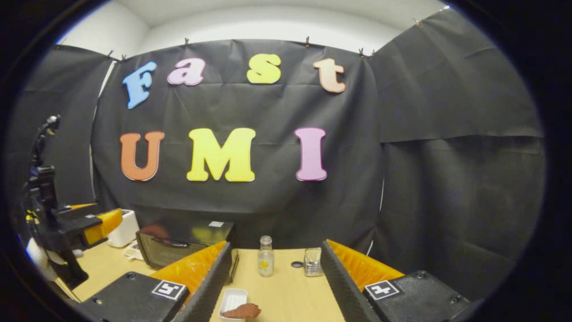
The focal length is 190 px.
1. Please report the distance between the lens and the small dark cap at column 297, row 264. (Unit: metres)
0.627 metres, roughly.
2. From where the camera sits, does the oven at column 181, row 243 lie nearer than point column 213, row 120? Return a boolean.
True
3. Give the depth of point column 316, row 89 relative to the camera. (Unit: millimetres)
The depth is 926 millimetres.
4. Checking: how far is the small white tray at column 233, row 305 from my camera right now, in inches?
13.2 inches from the camera.
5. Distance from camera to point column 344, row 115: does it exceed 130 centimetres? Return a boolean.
False
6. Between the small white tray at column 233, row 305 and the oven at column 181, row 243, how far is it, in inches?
Roughly 10.4 inches in a straight line.
